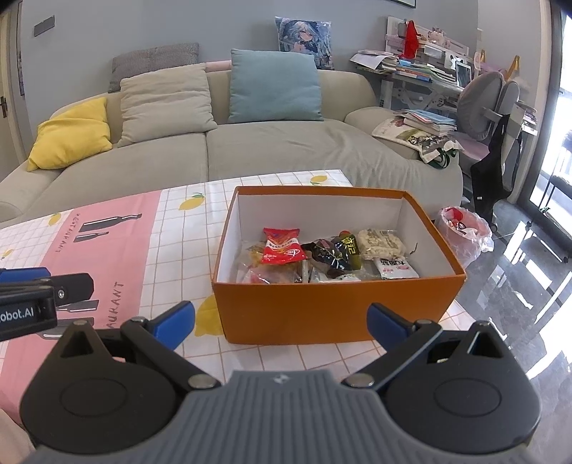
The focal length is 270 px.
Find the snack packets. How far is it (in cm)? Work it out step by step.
Location: (284, 246)
Edge pixels: (264, 246), (301, 247)
Size in pixels = √((301 - 264)² + (247 - 246)²) = 37 px
Physical size ≈ 5.5 cm
Depth = focal length · physical size / size in pixels = 270 · 5.5 / 37 = 40.1 cm
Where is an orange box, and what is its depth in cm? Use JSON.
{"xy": [332, 310], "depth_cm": 28.1}
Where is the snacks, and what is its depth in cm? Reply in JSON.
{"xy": [321, 255], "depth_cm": 36.3}
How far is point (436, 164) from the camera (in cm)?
89.6
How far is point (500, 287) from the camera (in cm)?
99.6
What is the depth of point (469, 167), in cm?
99.9
